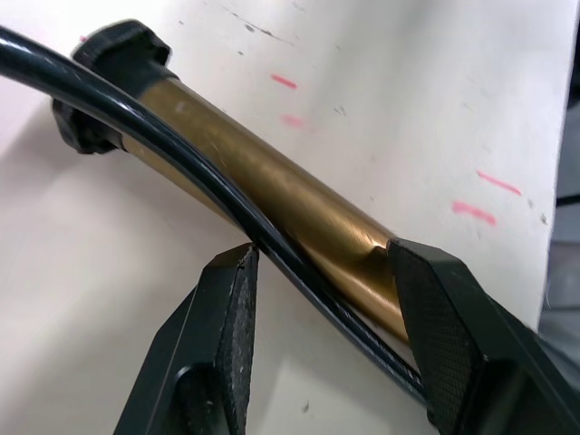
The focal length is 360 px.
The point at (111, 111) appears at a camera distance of 7.5 centimeters.
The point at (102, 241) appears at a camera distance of 11.1 centimeters.
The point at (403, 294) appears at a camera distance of 8.7 centimeters.
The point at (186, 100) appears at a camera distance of 10.6 centimeters.
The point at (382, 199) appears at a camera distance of 13.6 centimeters.
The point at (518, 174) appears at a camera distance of 15.0 centimeters.
